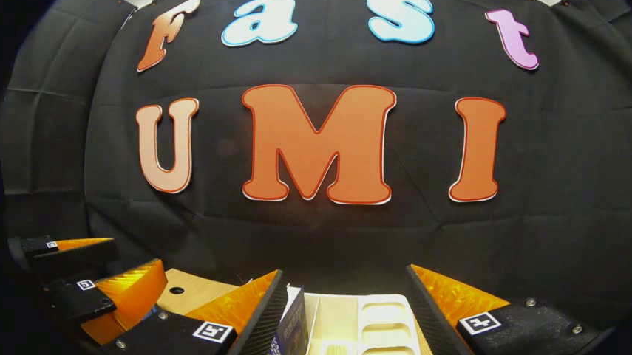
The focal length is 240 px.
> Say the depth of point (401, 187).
The camera sees point (401, 187) at a depth of 0.517m.
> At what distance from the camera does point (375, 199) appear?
The photo places point (375, 199) at a depth of 0.525m.
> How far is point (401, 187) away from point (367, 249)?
The Euclidean distance from point (401, 187) to point (367, 249) measures 0.199m.
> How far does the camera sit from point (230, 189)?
Point (230, 189) lies at roughly 0.584m from the camera.
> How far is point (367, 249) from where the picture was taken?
The range from the camera to point (367, 249) is 0.570m.
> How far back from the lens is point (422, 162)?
The camera's distance to point (422, 162) comes out to 0.501m.
